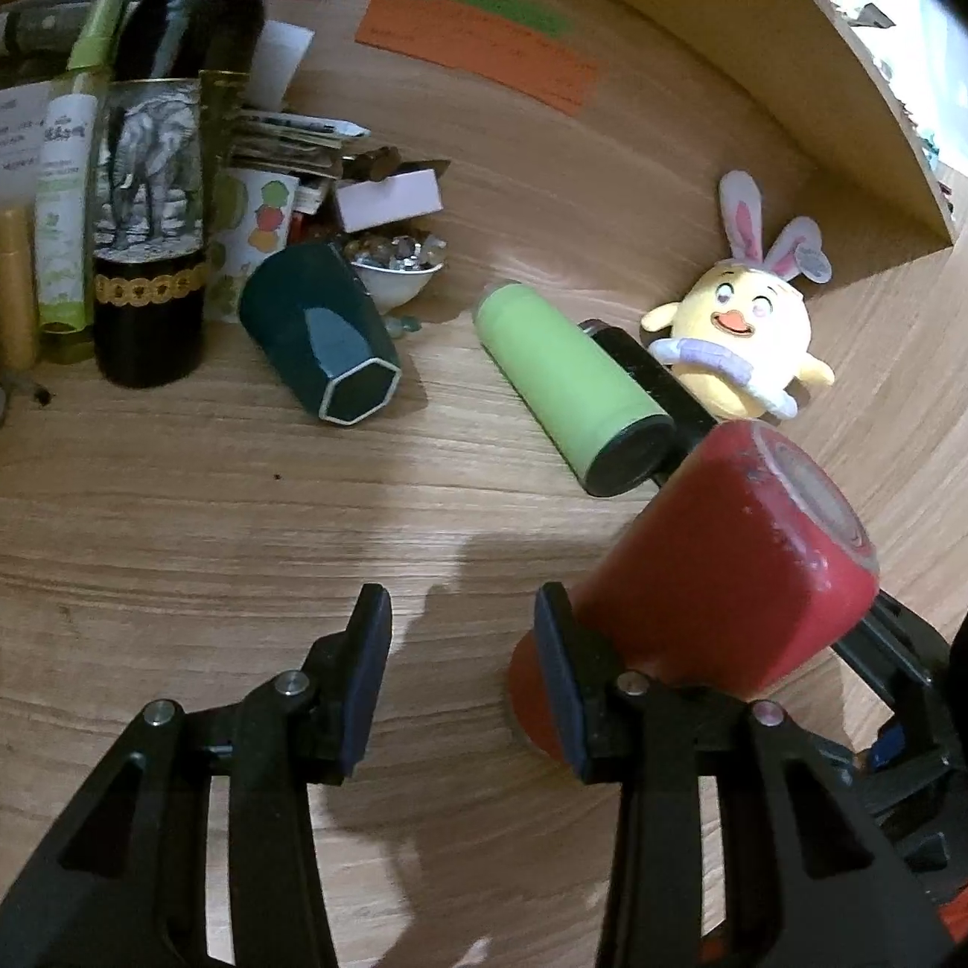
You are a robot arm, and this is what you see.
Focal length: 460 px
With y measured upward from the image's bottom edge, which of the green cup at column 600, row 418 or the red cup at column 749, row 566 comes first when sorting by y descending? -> the green cup
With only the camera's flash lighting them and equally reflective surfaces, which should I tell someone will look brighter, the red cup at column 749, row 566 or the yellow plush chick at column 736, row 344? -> the red cup
